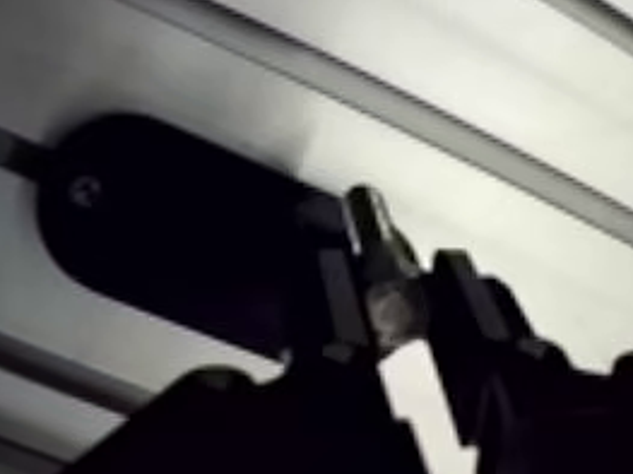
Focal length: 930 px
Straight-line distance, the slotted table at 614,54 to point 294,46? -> They're about 9.4 cm apart.
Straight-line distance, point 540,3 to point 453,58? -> They're about 3.1 cm apart.
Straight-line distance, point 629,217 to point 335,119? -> They're about 10.2 cm apart.
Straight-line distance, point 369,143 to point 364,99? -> They're about 1.3 cm apart.
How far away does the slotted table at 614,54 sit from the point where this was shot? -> About 25.4 cm.
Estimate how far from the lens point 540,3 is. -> Approximately 24.6 cm.
